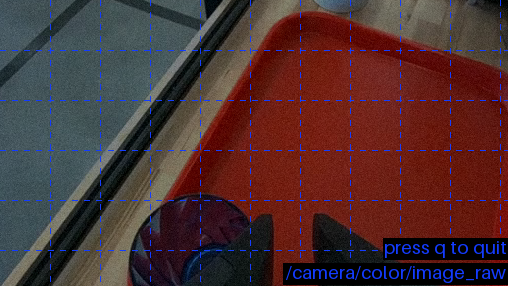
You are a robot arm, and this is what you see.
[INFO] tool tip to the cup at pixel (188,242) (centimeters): 17
